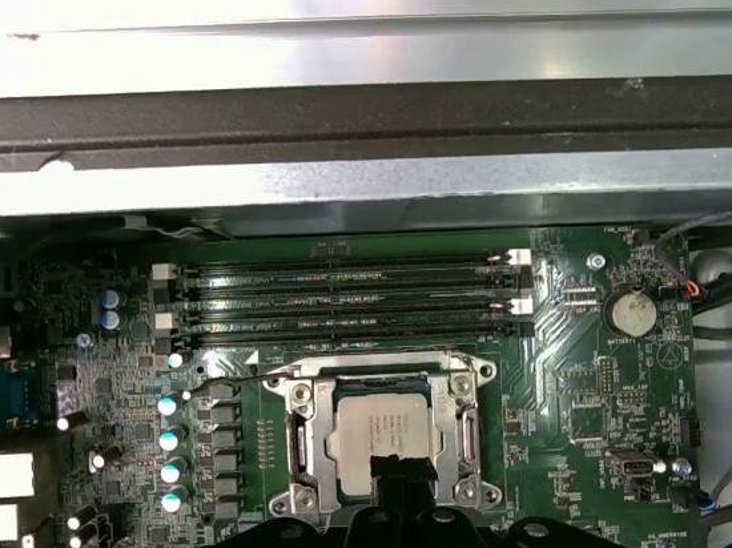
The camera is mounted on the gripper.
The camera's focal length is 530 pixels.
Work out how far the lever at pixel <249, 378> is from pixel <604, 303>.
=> 16.2 cm
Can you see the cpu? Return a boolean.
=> True
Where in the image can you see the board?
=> <583, 391>
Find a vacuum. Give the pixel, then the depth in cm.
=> Not found
